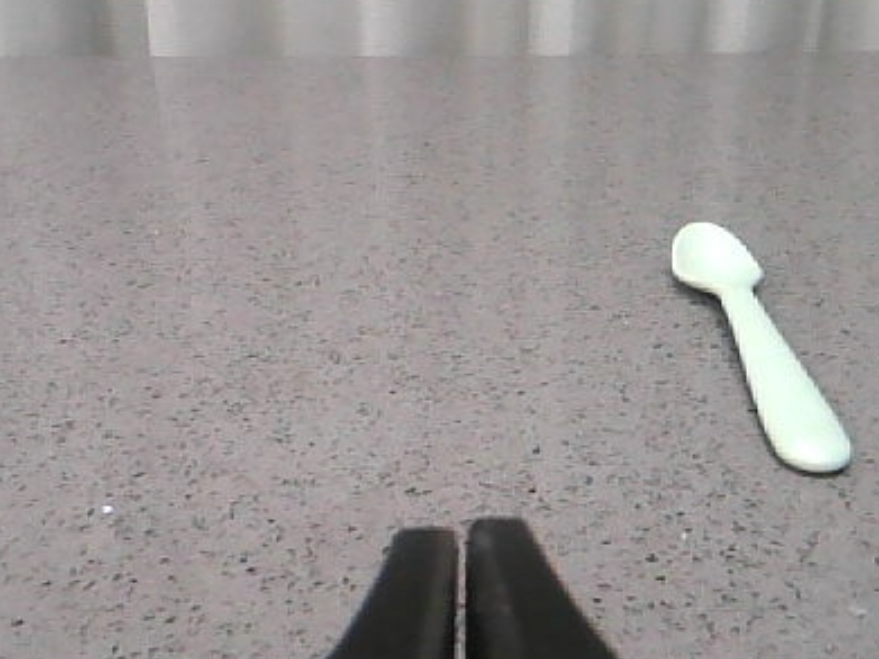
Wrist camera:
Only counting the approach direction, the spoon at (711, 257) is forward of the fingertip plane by 303 mm.
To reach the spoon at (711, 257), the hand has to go right.
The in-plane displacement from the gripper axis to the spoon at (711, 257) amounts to 104 mm to the right and 63 mm down.
